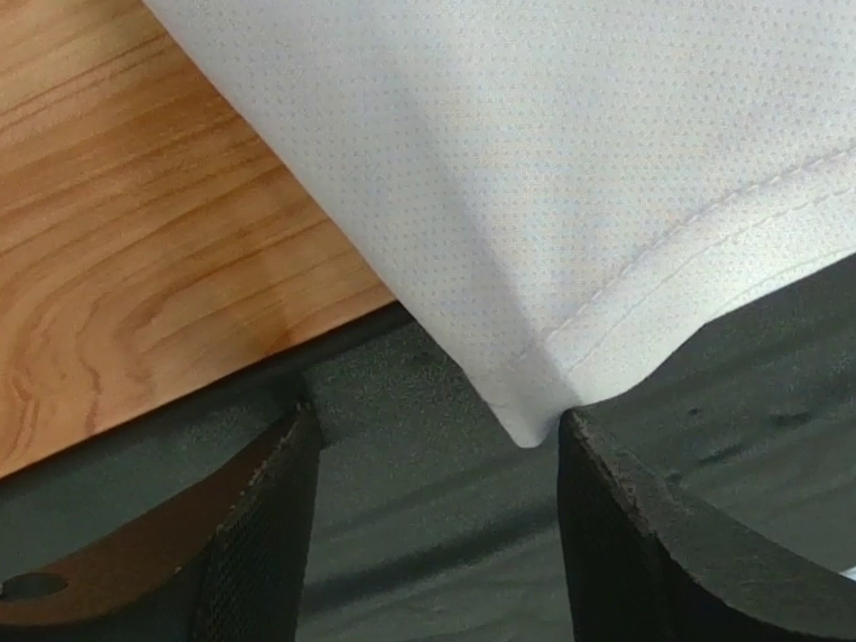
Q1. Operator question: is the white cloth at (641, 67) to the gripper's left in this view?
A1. nope

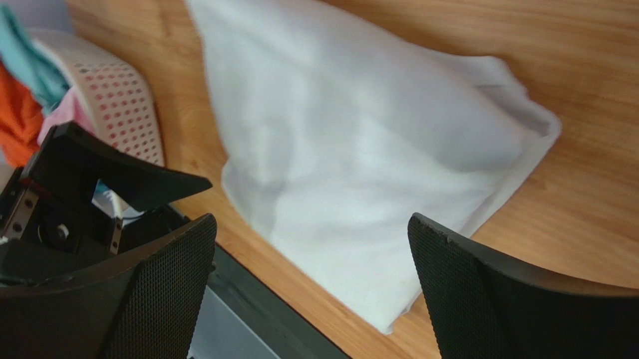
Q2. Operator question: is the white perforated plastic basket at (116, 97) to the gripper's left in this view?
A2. yep

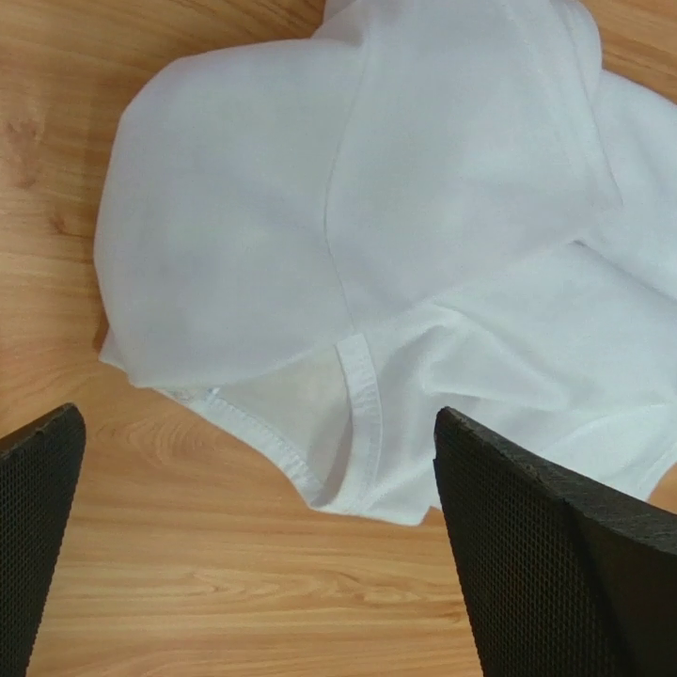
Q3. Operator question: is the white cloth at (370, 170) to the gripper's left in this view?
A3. nope

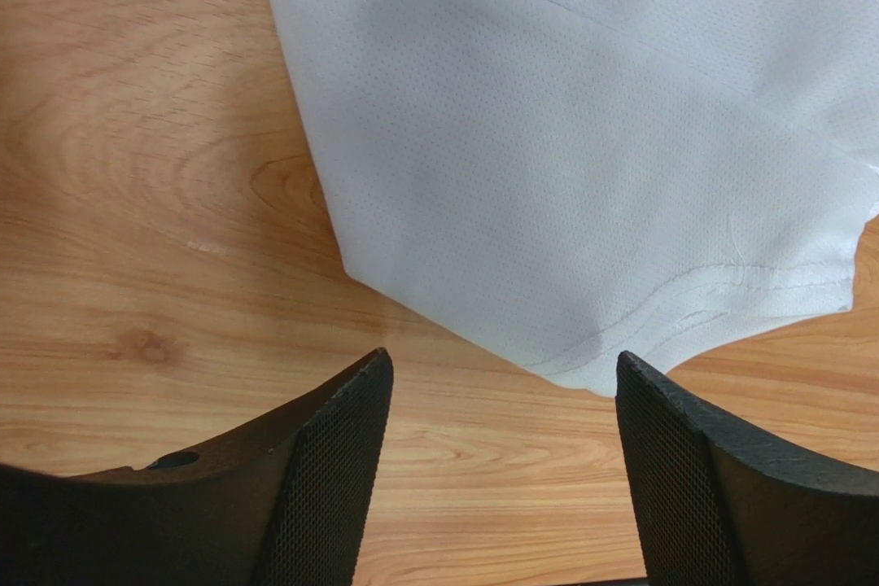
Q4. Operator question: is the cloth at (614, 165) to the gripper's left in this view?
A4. nope

